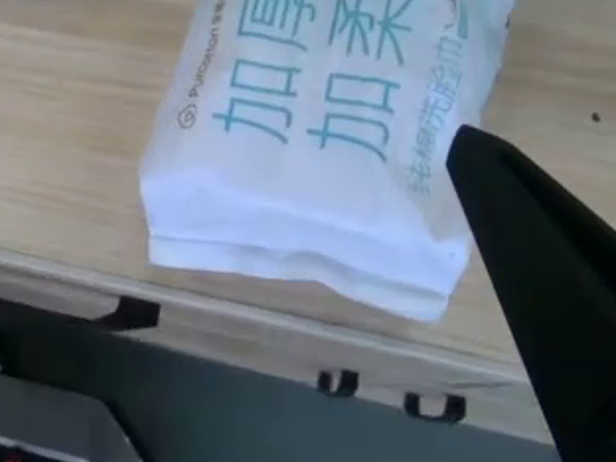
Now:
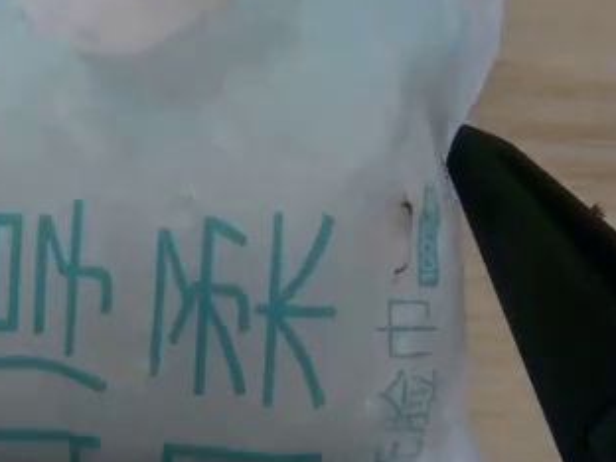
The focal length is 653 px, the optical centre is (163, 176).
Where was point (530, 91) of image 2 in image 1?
[555, 45]
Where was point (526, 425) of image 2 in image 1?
hidden
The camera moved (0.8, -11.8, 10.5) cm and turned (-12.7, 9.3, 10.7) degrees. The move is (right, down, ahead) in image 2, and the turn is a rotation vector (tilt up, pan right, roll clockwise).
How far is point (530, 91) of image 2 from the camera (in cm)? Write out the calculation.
Same point in image 1: (555, 45)
Lens distortion: small
Corrected for the turn = (555, 45) rotated by (12.7, -9.3, -10.7) degrees = (404, -161)
Parallax in y = -161 - 91 = -252 px
Pixels from centre = -161 - 176 = -337 px
Depth = (focal length * move down - pixels from centre * move ahead) / parallax = (653 * (-11.8) - (-337) * 10.5) / (-252) = (-7705.4 - (-3538.5)) / (-252) = -4166.9 / (-252) = 16.5 cm
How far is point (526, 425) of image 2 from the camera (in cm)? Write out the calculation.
Same point in image 1: hidden, so can't triangulate
Depth by eye ~ 16.1 cm
